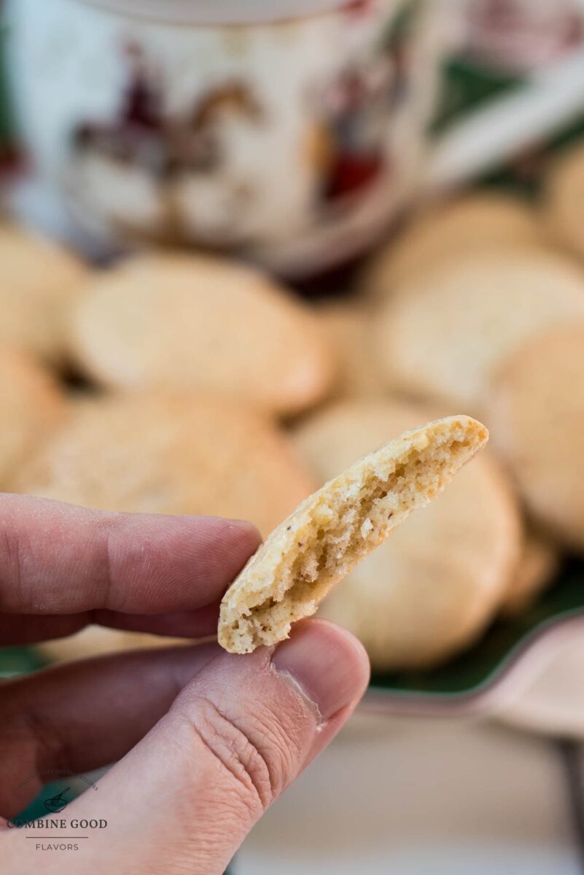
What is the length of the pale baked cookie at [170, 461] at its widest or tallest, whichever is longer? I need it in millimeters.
60 millimeters, roughly.
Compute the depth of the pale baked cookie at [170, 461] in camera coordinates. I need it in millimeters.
I'd say 294 millimeters.
